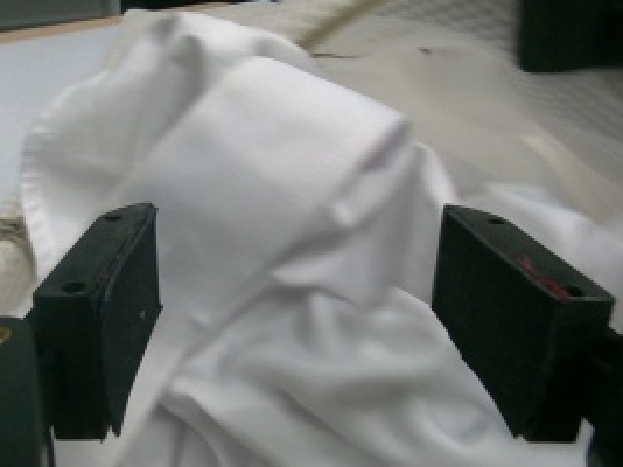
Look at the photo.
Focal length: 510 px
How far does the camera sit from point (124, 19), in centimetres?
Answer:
Around 44.6 centimetres.
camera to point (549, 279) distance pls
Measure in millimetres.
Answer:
Around 75 millimetres.
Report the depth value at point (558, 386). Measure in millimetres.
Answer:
Around 73 millimetres.
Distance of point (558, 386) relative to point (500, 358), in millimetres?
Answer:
Around 9 millimetres.
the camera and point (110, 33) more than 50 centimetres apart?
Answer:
No.
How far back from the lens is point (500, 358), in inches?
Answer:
Around 3.2 inches.
